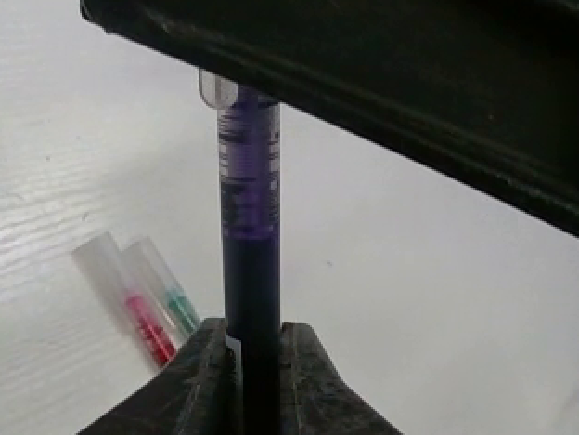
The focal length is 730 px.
the point at <297, 250> z distance from camera - 391 millimeters
the point at <346, 218> distance from viewpoint - 423 millimeters
the point at <418, 39> distance from lens - 94 millimeters
